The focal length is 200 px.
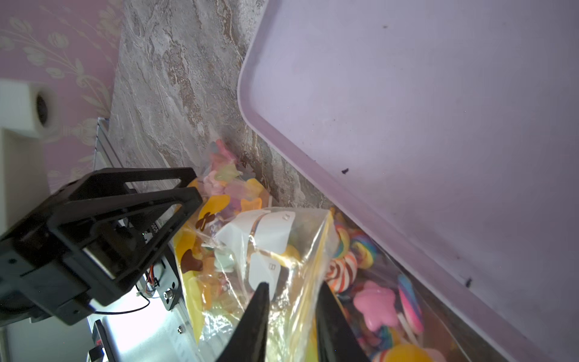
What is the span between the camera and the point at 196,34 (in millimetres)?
235

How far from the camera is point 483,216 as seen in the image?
4.19 inches

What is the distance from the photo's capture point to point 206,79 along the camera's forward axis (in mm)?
230

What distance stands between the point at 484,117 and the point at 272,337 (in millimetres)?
148

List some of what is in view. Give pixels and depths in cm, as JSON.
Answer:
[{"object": "lollipops", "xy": [343, 269], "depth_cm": 12.9}]

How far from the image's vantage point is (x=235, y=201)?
0.154 m

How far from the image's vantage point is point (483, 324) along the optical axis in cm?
10.6

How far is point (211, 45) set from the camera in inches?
8.74

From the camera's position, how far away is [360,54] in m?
0.134

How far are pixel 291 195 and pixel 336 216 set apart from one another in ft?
0.146

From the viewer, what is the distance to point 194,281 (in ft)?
0.472

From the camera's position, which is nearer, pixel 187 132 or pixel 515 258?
pixel 515 258

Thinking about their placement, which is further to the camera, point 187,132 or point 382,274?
point 187,132

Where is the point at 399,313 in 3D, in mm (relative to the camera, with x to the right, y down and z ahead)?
(60, 69, 111)

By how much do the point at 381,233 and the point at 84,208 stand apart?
188mm

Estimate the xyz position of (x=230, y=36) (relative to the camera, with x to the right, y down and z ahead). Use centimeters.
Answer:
(-6.0, -13.3, 20.5)

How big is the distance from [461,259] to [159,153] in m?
0.354

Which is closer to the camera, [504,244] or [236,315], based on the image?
[504,244]
